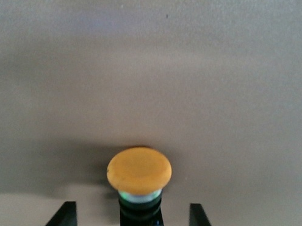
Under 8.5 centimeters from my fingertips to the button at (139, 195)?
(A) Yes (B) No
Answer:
A
